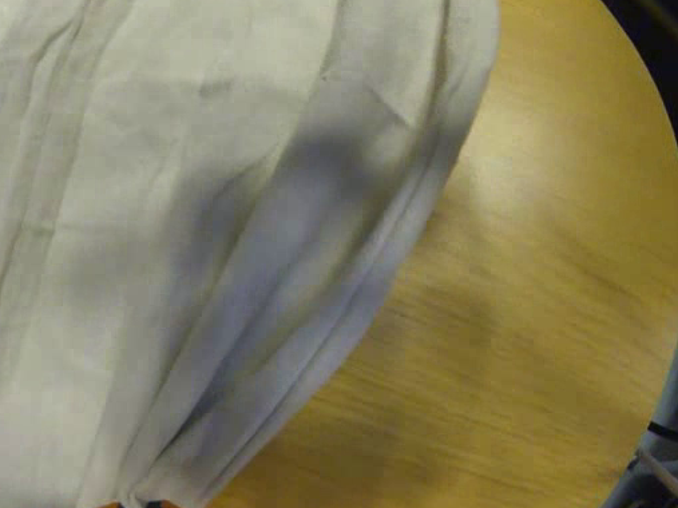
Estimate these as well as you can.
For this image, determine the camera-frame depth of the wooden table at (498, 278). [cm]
Somewhere near 14.6 centimeters.

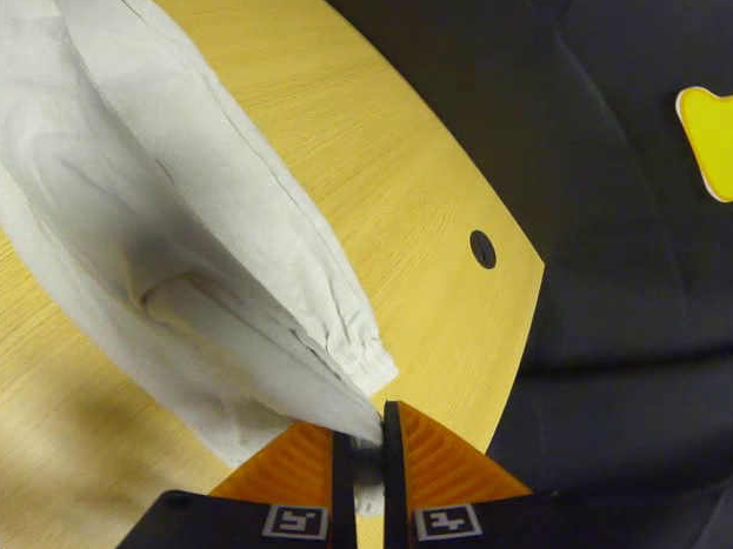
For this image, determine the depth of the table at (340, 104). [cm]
Somewhere near 37.9 centimeters.

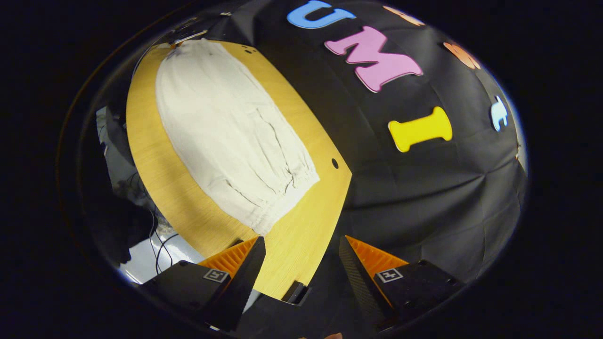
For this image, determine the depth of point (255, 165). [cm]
Somewhere near 31.1 centimeters.

